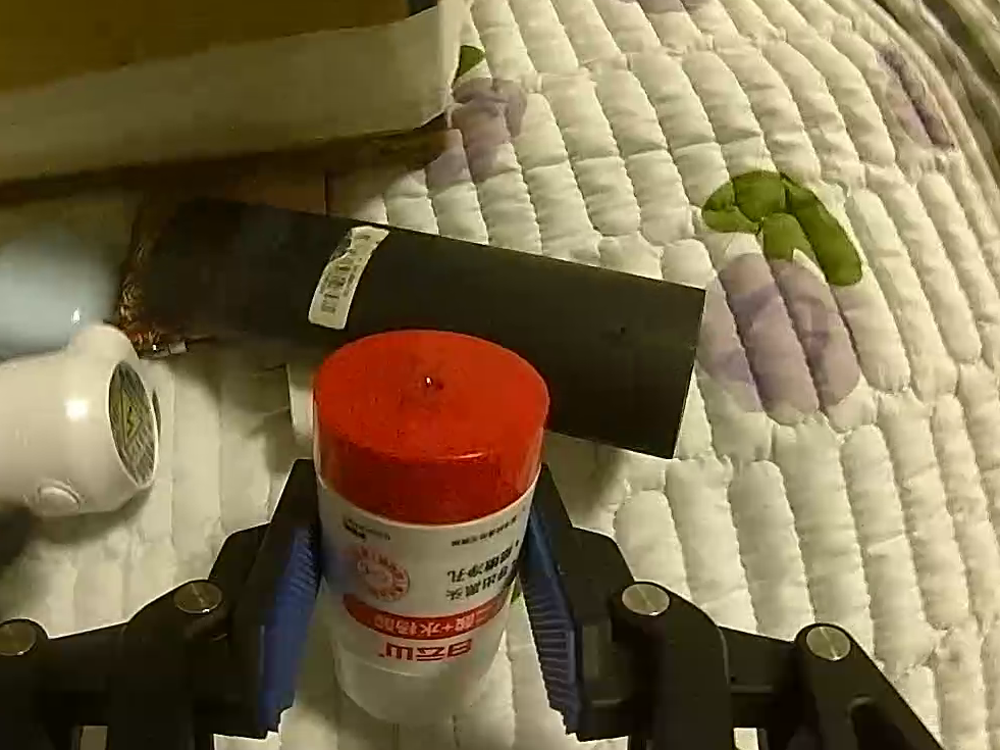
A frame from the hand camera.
> Would the camera flash's light be stronger by the time it reached the black tube than at the red cap at (426, 517)?
no
> If a depth image from this camera shows near things brighter, would the red cap at (426, 517) appear brighter than the black tube?
yes
